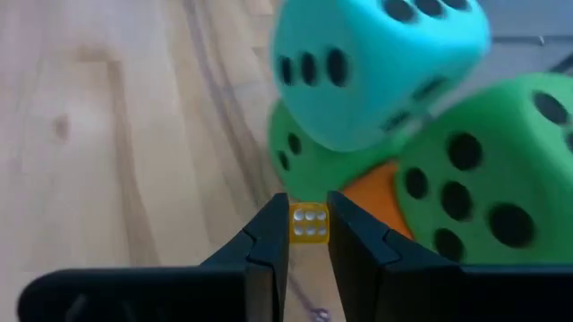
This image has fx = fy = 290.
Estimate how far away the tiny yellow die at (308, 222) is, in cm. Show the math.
True size: about 1.4 cm
Opposite edges: (308, 202), (308, 243)
Apparent size = 243 - 202 = 41 px
Depth = focal length * true size / apparent size = 290 * 1.4 / 41 = 9.9 cm
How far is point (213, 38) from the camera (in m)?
0.31
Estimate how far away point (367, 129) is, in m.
0.15
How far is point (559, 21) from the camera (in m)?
2.81
